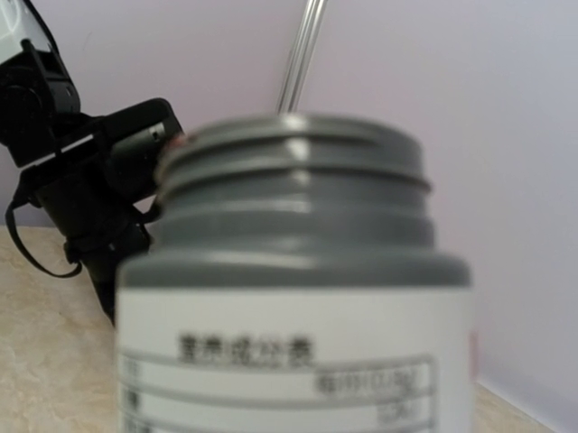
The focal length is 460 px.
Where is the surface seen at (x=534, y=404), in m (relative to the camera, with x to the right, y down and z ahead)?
(0.329, 0.248, 0.538)

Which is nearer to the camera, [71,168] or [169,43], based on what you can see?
[71,168]

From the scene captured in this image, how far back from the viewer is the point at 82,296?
0.510m

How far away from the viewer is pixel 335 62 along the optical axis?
2.779ft

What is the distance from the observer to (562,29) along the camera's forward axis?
0.534 m

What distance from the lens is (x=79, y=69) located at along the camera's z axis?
2.176ft

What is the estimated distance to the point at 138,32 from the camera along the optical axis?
69.9 centimetres

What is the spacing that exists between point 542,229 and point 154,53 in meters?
0.648

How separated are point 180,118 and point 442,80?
45.2 centimetres

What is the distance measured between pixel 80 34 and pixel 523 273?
2.383ft

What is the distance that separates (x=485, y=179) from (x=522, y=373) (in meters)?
0.271

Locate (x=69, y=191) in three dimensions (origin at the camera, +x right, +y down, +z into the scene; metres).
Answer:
(-0.160, -0.019, 0.325)

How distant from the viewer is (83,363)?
1.297ft

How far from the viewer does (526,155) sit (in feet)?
1.881

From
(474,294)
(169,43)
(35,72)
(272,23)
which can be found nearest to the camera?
(35,72)

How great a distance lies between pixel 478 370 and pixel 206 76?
66.1 cm

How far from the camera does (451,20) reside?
66.2cm

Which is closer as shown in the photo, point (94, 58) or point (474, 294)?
point (474, 294)

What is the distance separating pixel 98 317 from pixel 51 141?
243 mm

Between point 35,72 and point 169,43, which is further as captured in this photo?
point 169,43

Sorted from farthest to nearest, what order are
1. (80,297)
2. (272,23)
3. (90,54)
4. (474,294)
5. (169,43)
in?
1. (272,23)
2. (169,43)
3. (90,54)
4. (474,294)
5. (80,297)

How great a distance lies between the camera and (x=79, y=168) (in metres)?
0.324

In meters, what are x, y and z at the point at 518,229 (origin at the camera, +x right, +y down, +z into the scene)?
(0.314, 0.017, 0.577)
